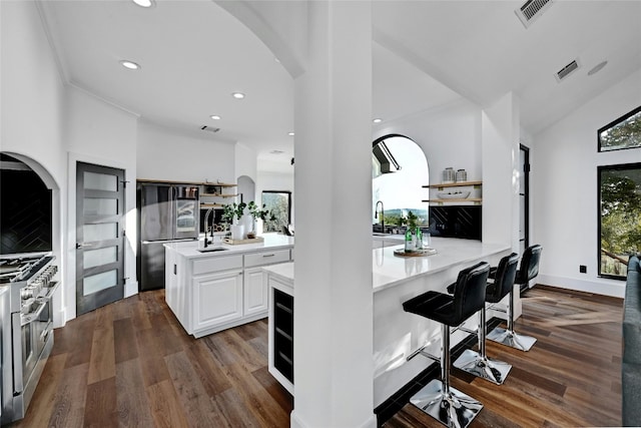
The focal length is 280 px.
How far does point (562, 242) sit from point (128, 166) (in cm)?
711

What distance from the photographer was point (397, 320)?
208 centimetres

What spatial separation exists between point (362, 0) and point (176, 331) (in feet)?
11.1

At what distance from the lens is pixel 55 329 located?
3146 mm

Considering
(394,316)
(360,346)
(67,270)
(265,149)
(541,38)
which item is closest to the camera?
(360,346)

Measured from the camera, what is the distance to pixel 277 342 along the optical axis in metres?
2.19

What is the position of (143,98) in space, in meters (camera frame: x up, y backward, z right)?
(1.58, -3.89, -2.43)

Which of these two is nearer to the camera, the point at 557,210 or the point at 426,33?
the point at 426,33

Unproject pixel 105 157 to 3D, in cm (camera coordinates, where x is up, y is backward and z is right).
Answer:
(78, -394, -299)

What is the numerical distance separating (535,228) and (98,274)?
6930 millimetres

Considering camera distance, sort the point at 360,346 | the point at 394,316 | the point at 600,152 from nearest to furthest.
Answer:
1. the point at 360,346
2. the point at 394,316
3. the point at 600,152

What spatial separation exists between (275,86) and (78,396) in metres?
3.47

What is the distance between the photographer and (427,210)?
4672mm

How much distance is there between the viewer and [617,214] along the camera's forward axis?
4.29 m

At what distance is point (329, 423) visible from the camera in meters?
1.47

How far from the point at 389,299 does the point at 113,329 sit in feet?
10.1

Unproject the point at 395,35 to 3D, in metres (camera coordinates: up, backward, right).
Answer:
(1.40, -2.22, 0.58)

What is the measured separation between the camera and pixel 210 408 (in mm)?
1913

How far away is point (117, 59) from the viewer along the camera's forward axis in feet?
9.47

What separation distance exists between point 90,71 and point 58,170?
116 centimetres

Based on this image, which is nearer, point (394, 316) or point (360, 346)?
point (360, 346)

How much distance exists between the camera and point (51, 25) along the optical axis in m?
2.42
